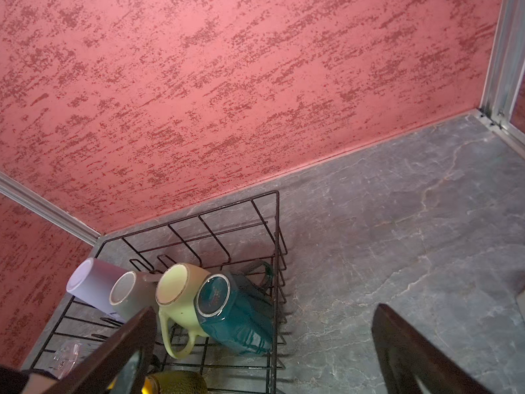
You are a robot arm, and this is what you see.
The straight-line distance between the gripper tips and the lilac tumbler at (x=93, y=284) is 428 millimeters.
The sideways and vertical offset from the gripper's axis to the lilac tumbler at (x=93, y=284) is 298 millimeters left and 219 millimeters down.
